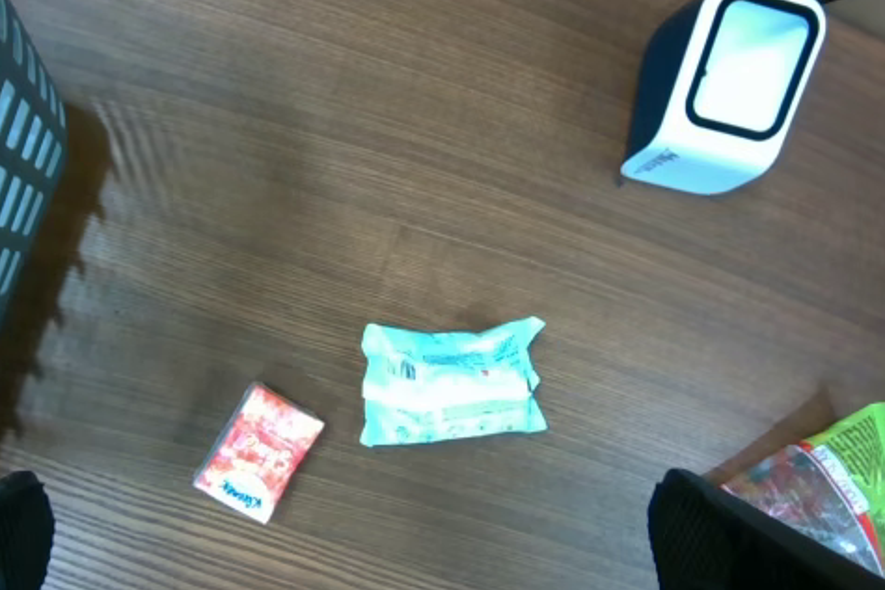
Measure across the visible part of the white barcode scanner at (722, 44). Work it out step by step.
Real span ≈ 9.6 cm
Edges: (679, 13), (798, 99)
Span in pixels = √((798 − 679)² + (99 − 13)²) = 147 px
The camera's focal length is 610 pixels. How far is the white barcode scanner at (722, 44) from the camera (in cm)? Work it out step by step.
Depth = focal length × real span ÷ span in pixels = 610 × 9.6 ÷ 147 = 39.8 cm
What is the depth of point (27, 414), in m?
0.382
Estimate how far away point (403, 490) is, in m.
0.416
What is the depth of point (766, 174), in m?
0.472
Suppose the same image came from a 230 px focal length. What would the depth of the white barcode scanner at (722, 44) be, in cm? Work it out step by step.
Depth = focal length × real span ÷ span in pixels = 230 × 9.6 ÷ 147 = 15.0 cm
